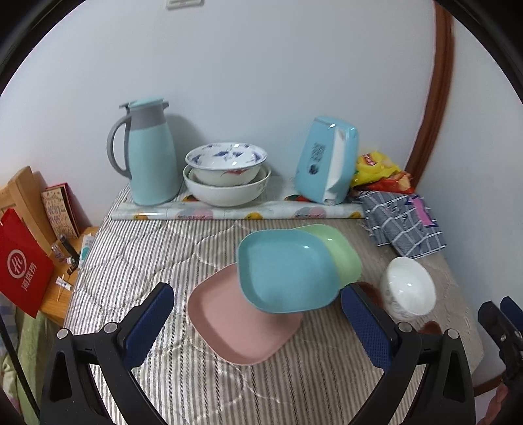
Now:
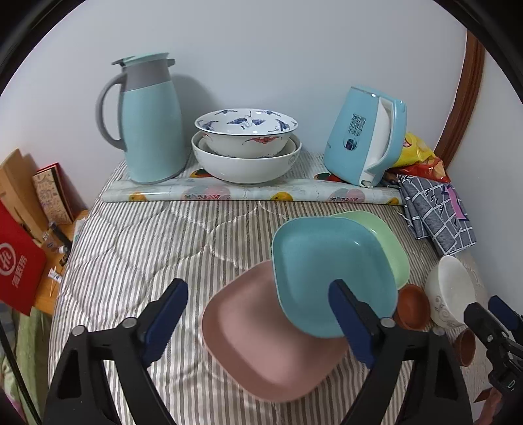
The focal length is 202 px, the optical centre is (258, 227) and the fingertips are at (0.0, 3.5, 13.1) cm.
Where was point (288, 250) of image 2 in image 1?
[251, 255]
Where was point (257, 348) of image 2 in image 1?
[229, 327]
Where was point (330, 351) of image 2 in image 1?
[285, 328]
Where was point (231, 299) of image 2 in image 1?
[210, 290]
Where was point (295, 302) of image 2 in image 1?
[256, 293]
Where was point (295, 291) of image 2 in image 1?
[257, 285]
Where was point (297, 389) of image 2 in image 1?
[259, 356]
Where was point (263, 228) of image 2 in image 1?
[237, 240]
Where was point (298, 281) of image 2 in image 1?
[260, 278]
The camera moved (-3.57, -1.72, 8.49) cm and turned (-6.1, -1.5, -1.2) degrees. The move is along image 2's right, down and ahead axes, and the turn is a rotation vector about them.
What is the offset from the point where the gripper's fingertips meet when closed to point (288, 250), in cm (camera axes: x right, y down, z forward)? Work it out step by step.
Match in image 1: (251, 255)
Lens distortion: small
Without the rotation = (251, 255) rotated by (6.1, 1.5, 1.2) degrees = (256, 233)
Shift in x = 256 − 288 = -32 px
Pixels from centre = 256 − 258 = -2 px
Depth = (focal length × move right − pixels from centre × move ahead) ÷ shift = (202 × (-3.57) − (-2) × 8.49) ÷ (-32) = (-721.14 − (-16.98)) ÷ (-32) = -704.16 ÷ (-32) = 22.0 cm
Right of the camera = (x − centre x) × depth ÷ focal length = (288 − 258) × 22.0 ÷ 202 = 3.3 cm
Down from the camera = (y − centre y) × depth ÷ focal length = (250 − 227) × 22.0 ÷ 202 = 2.5 cm
From the fingertips = (right, down, depth) − fingertips = (3.3, 2.5, 22.0) − (0.0, 3.5, 13.1) = (3.3, -1.0, 8.9) cm
Between the fingers? no
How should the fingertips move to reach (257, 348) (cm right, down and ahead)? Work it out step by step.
Match in image 1: (229, 327)
Lens distortion: too large to triangulate
Depth by eye ≈ 18.6 cm
Right of the camera ≈ -0.1 cm
Down from the camera ≈ 12.9 cm
From the fingertips = (right, down, depth) − fingertips = (-0.1, 12.9, 18.6) − (0.0, 3.5, 13.1) = (-0.1, 9.4, 5.5) cm
Between the fingers? no
